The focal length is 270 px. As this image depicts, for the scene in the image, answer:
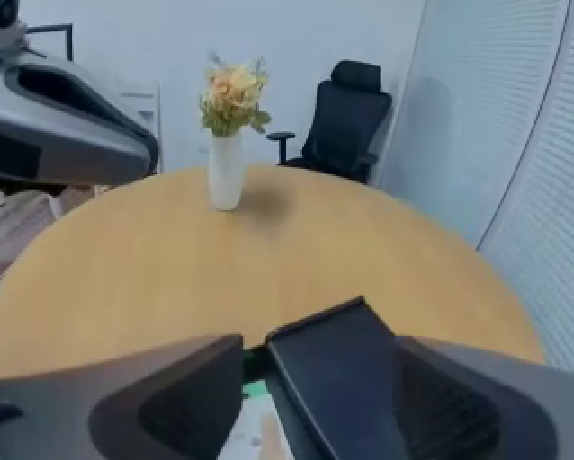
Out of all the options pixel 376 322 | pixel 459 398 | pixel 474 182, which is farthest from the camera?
pixel 474 182

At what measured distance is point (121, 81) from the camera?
70.25 inches

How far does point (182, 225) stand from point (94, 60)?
2171 millimetres

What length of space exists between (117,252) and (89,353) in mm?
208

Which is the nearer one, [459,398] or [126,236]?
[459,398]

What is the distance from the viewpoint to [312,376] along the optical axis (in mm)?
268

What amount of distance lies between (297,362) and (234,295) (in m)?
0.18

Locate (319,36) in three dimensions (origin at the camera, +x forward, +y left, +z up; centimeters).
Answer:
(151.1, -19.5, 126.3)

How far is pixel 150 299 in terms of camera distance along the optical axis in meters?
0.40

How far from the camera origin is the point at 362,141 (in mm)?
1670

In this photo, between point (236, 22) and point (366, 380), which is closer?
point (366, 380)

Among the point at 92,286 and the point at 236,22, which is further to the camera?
the point at 236,22

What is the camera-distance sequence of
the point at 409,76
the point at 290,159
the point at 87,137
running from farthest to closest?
1. the point at 290,159
2. the point at 409,76
3. the point at 87,137

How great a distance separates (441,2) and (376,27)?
20.16 inches

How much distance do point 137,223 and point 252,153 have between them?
1635 mm

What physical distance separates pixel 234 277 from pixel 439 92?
1.23 meters

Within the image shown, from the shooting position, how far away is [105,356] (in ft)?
1.01

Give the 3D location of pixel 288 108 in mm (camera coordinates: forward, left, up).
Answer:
(1824, -4, 866)

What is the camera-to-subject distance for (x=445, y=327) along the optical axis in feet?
1.33

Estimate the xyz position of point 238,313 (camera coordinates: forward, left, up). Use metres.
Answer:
(0.405, 0.074, -0.126)

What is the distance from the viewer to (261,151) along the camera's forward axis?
2.05 m

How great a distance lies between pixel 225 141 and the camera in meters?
0.53

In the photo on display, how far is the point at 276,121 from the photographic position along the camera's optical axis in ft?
6.20
